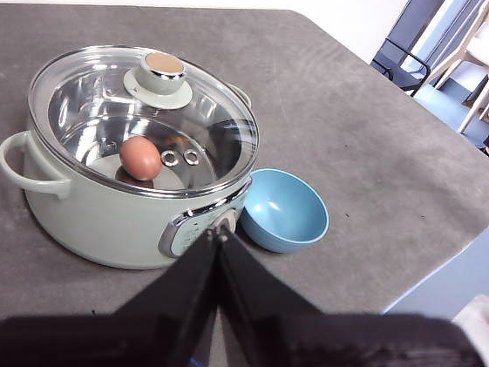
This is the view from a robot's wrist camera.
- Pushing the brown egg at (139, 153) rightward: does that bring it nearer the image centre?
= yes
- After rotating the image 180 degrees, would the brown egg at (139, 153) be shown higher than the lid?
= yes
